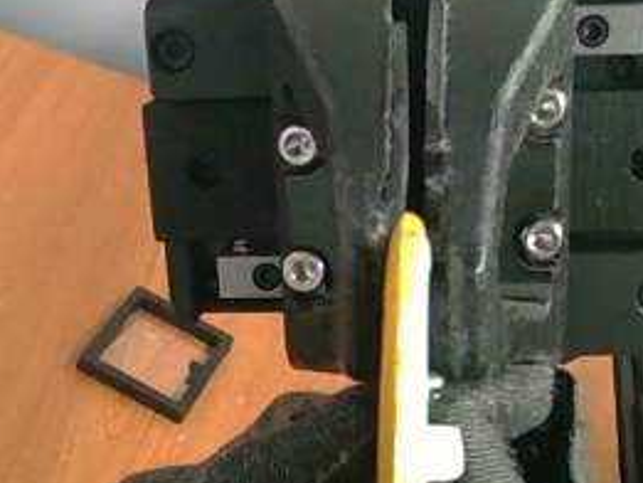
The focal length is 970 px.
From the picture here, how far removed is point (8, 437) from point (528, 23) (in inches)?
17.45

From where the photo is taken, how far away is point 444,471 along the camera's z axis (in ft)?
0.296

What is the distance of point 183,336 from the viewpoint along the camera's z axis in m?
0.595

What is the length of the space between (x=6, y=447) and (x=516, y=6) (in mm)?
438

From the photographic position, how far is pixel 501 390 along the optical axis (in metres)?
0.112

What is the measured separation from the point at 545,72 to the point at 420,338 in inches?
2.77

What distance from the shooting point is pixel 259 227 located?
18.1 centimetres

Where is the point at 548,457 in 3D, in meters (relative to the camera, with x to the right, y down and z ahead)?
(0.029, 0.027, 0.120)

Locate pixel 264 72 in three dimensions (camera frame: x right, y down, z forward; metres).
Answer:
(-0.010, -0.029, 0.168)

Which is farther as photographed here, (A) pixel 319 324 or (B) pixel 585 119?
(B) pixel 585 119

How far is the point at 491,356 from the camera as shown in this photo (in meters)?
0.111

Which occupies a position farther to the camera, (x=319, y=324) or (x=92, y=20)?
(x=92, y=20)

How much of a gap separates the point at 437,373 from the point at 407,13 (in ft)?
0.248

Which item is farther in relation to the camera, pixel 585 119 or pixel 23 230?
pixel 23 230

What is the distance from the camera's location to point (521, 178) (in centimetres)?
15.3

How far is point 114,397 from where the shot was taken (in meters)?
0.548

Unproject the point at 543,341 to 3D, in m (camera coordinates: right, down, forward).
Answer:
(0.036, 0.016, 0.154)

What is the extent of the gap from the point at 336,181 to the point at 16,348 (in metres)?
0.480

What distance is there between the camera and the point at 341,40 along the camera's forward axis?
0.139 m

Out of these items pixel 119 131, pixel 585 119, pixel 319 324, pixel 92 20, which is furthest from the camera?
pixel 92 20

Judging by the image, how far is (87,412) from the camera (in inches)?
21.11

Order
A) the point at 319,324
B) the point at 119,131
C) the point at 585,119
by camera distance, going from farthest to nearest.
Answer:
the point at 119,131
the point at 585,119
the point at 319,324

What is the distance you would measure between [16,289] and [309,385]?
7.34 inches
